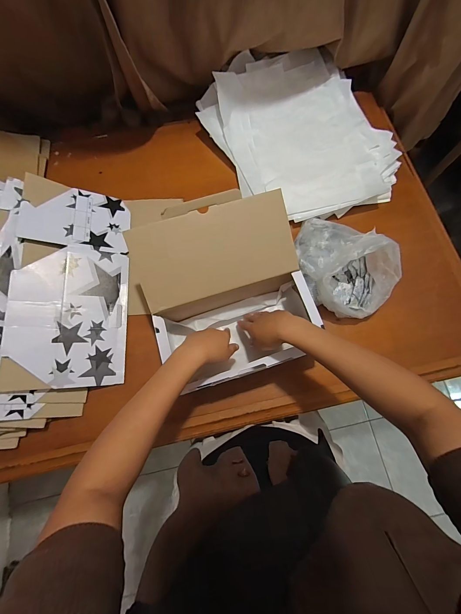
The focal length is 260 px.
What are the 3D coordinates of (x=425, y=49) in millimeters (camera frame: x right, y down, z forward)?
(423, -561, 575)

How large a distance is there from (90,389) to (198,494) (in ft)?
1.205

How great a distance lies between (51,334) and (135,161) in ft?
1.544

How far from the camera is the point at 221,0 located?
50.4cm

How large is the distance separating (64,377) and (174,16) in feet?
2.409

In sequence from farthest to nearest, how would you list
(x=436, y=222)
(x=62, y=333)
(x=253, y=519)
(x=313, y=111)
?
(x=313, y=111)
(x=436, y=222)
(x=62, y=333)
(x=253, y=519)

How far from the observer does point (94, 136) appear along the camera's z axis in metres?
0.708

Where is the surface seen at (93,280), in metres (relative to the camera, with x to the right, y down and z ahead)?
(-0.285, -0.056, 0.548)

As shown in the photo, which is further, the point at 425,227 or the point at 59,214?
the point at 425,227

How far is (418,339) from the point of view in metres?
0.569

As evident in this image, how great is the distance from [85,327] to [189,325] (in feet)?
0.671

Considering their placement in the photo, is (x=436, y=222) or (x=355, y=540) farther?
(x=436, y=222)

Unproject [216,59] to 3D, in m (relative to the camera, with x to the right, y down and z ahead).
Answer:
(-0.032, -0.566, 0.603)

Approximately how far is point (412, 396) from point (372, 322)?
287 millimetres

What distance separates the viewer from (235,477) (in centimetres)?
27.7

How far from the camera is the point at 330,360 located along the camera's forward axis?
0.359 metres

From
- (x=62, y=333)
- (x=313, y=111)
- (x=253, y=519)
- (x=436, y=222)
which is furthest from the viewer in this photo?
(x=313, y=111)

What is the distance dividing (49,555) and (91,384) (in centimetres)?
33.0

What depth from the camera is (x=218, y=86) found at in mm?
615

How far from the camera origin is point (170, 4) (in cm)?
50.6

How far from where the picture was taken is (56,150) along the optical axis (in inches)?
27.24

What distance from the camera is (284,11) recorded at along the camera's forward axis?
53.4 centimetres

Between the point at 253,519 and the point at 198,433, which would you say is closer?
the point at 253,519
